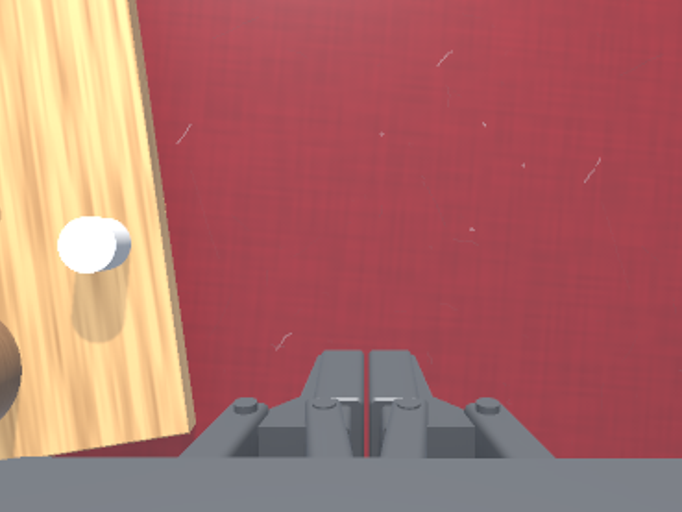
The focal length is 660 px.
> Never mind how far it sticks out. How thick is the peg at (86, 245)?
1.8cm
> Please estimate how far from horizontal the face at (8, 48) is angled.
0°
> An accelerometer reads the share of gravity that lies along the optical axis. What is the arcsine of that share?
87°
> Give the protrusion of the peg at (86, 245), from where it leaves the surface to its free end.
1.7cm
